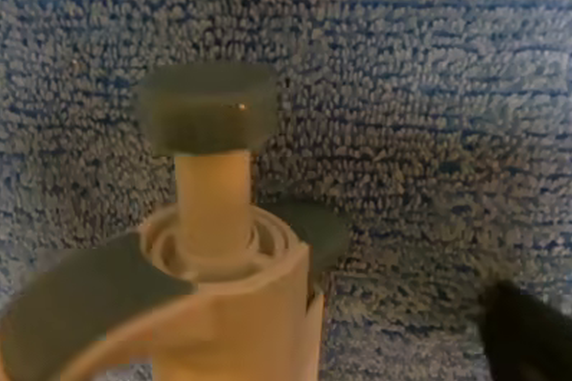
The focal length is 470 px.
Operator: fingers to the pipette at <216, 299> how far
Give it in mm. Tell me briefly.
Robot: Right now, the pipette at <216, 299> is 36 mm from the gripper tips.
